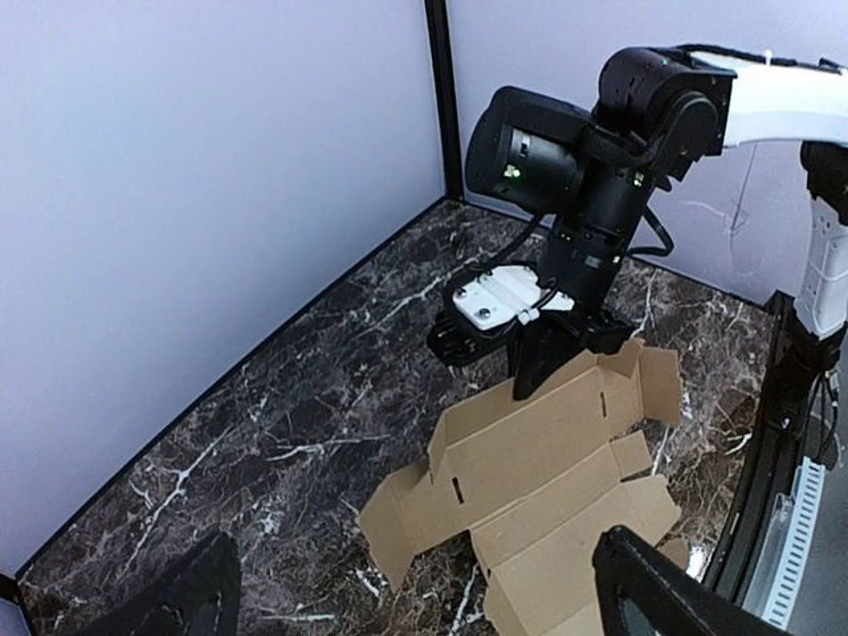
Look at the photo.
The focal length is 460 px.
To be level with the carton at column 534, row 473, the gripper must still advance 24.8 cm.
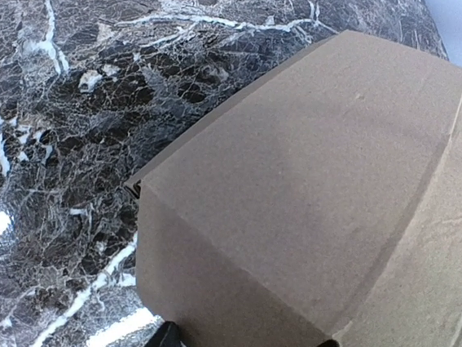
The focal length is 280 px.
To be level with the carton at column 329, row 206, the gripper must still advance 1.3 cm.
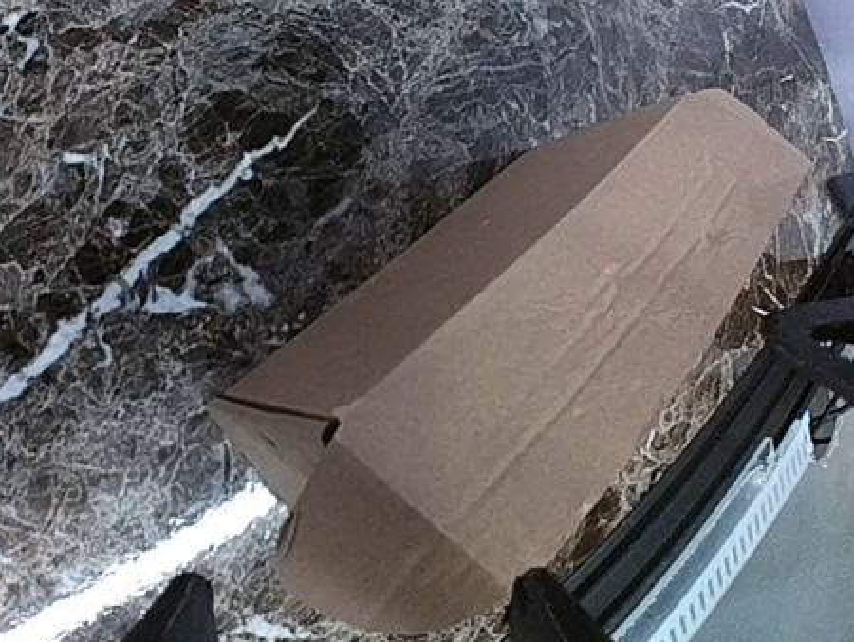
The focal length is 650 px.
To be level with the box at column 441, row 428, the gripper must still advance 3.9 cm.
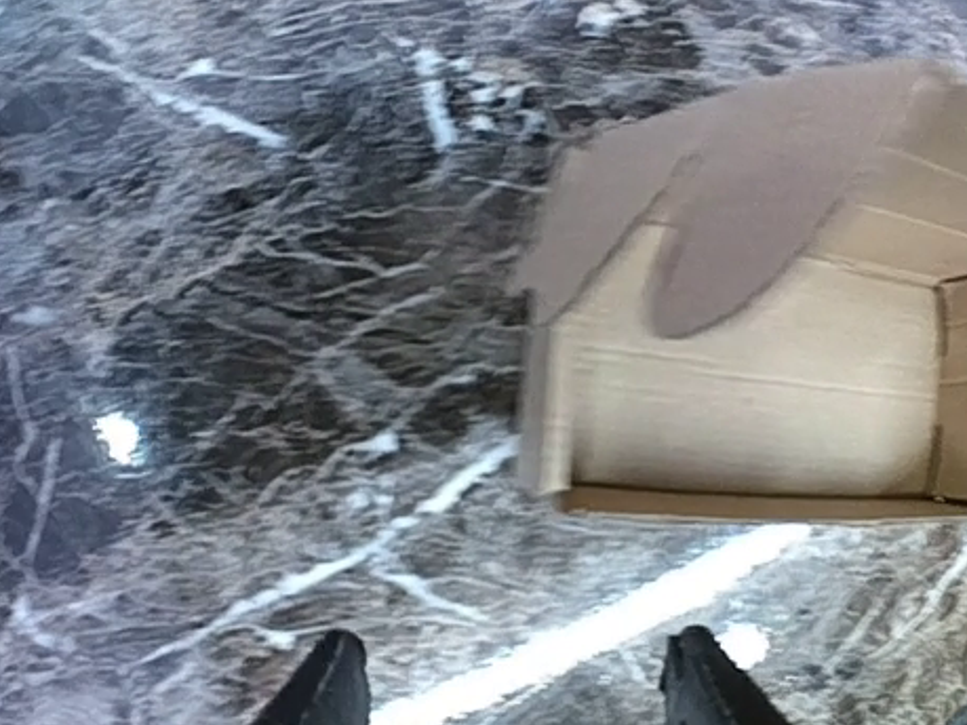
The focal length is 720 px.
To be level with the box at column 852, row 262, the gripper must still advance 17.0 cm.
